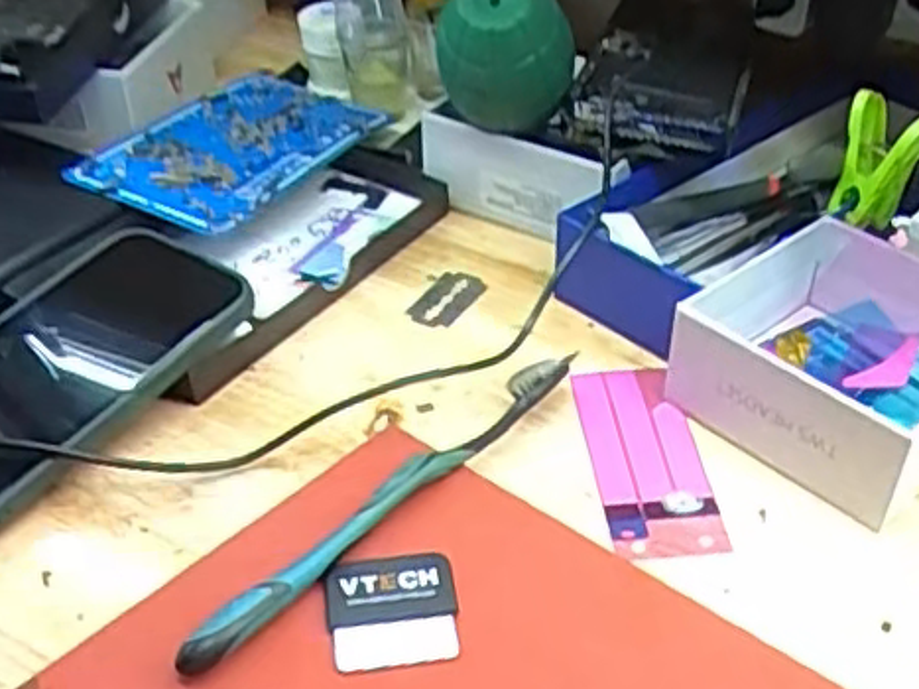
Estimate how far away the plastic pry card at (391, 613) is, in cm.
34.2
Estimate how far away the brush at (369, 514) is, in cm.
37.5
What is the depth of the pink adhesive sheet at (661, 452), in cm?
42.1
